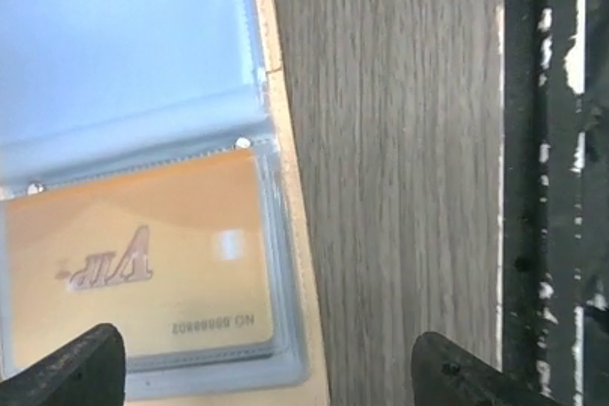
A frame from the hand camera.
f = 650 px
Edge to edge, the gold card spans 5 centimetres.
